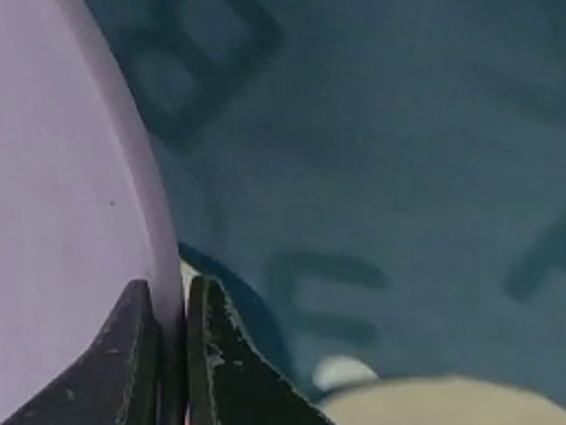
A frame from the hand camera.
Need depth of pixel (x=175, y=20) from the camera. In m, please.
About 0.285 metres from the camera.
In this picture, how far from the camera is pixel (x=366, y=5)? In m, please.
That's 0.269 metres.
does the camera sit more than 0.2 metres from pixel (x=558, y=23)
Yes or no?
Yes
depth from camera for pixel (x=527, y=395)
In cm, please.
Pixel (x=527, y=395) sits about 30.1 centimetres away.
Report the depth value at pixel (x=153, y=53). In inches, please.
Pixel (x=153, y=53) sits about 11.4 inches away.
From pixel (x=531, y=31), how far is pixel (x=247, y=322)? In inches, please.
I get 5.5 inches.
